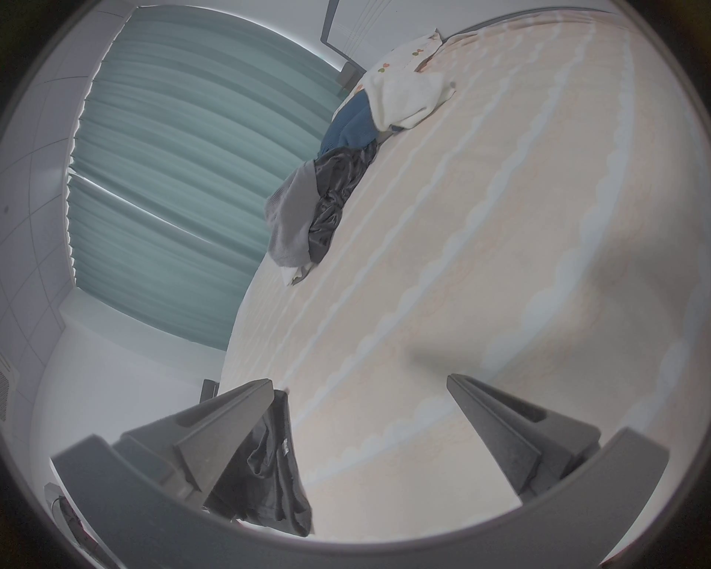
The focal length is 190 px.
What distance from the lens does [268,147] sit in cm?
115.4

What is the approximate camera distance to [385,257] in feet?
0.65

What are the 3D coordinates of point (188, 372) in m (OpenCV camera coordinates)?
(-2.104, 1.099, 1.820)

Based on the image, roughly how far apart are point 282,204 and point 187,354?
9.320 ft

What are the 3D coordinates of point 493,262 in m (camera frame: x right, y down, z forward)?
(0.089, -0.015, 0.106)

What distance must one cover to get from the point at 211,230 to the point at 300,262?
1634 millimetres

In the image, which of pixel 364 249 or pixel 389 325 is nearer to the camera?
pixel 389 325

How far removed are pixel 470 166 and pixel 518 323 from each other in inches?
5.68

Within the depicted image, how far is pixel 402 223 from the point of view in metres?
0.20

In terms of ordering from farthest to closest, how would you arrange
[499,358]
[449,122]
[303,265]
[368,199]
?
[303,265], [368,199], [449,122], [499,358]

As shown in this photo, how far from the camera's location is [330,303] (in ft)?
0.83

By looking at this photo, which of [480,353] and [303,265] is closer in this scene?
[480,353]

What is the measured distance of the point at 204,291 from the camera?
1.74 meters

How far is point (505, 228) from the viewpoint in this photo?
105mm

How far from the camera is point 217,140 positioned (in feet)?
3.28

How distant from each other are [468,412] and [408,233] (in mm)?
156

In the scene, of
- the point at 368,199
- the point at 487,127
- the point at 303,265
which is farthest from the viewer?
the point at 303,265

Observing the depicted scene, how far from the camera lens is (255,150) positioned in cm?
114.1

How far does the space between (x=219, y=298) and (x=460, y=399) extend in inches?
92.16

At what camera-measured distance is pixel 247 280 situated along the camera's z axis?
5.903ft

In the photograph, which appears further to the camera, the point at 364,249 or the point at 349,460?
the point at 364,249

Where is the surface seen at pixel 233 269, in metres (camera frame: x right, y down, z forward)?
(-1.189, -0.151, 1.680)

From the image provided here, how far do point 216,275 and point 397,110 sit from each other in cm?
204.0
